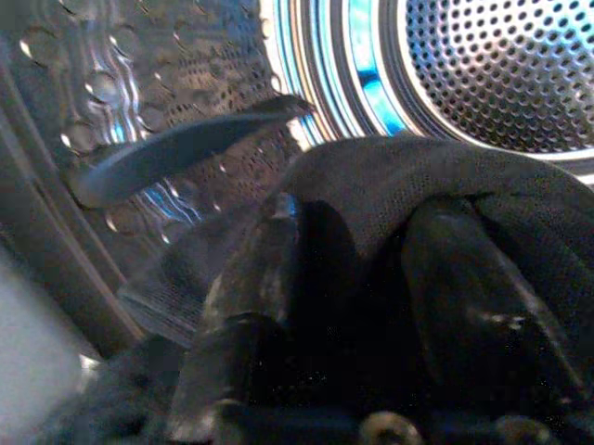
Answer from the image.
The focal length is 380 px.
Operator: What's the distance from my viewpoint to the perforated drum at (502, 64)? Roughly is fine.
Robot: Close to 42 centimeters.
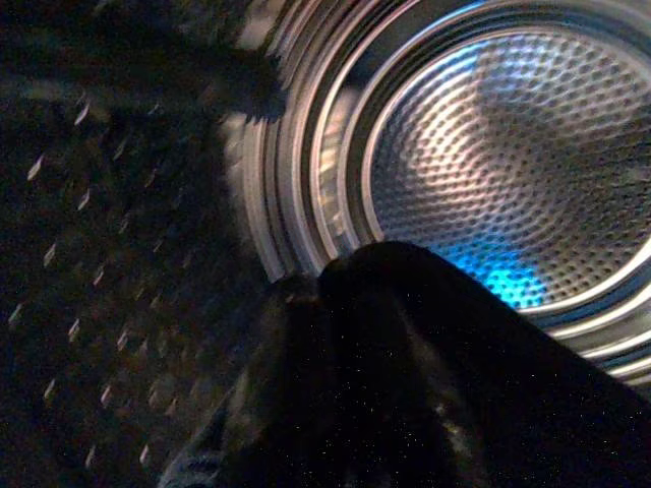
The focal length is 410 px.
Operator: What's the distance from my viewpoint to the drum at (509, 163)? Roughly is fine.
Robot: Close to 46 centimeters.
